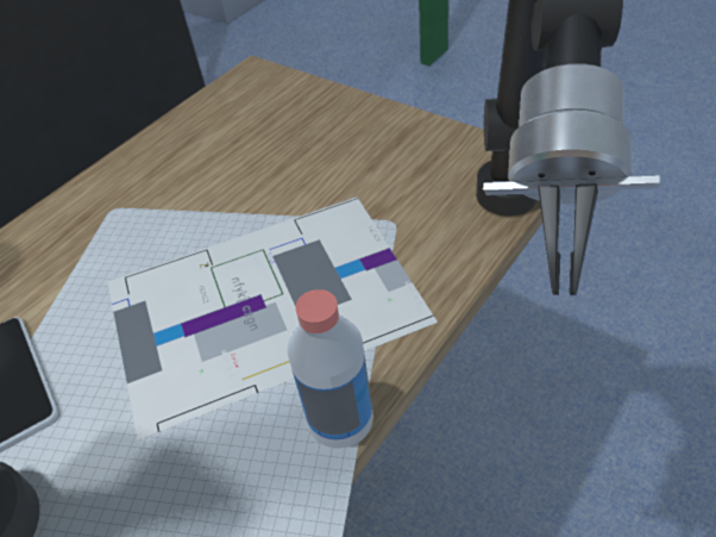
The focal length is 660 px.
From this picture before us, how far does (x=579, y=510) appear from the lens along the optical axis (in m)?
1.117

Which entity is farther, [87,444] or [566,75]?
[87,444]

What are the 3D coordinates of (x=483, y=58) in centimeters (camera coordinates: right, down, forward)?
(40.8, -68.0, 212.2)

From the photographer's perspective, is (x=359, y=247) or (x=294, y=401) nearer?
(x=294, y=401)

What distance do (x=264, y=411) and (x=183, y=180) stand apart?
36.6 cm

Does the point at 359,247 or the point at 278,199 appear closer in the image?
the point at 359,247

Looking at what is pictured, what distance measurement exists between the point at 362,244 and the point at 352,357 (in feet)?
0.839

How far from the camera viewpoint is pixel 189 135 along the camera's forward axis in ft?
2.952

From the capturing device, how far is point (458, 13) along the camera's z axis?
2.343 meters

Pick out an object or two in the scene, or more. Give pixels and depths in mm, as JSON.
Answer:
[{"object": "bottle", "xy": [330, 372], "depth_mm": 481}]

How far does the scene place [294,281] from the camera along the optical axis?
0.697 meters

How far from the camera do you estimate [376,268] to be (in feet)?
2.294

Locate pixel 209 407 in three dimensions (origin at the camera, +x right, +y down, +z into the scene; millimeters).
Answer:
(-135, 127, 601)

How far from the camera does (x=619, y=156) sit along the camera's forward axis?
43.4 cm

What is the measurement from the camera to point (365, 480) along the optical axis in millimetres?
1189

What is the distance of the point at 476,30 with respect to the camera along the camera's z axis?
2251 millimetres

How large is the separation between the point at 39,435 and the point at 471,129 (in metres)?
0.604

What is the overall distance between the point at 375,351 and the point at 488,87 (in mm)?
1568
